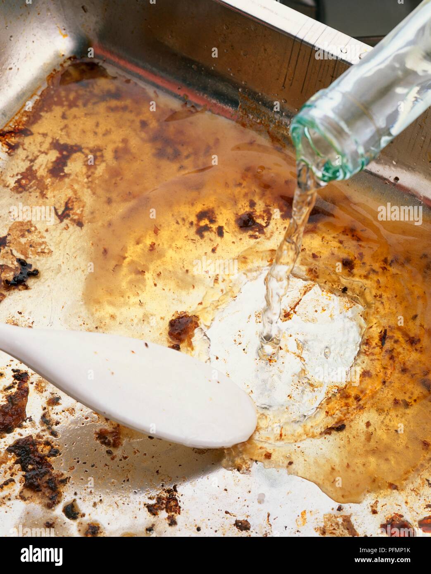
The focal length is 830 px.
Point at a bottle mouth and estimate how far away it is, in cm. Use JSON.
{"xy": [325, 145], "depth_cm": 28.6}
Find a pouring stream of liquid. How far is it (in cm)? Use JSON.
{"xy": [285, 262], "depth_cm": 33.1}
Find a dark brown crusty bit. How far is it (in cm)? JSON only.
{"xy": [38, 469], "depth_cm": 32.8}
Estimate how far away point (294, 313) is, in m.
0.356
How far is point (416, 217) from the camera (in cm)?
37.6
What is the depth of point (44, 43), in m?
0.405
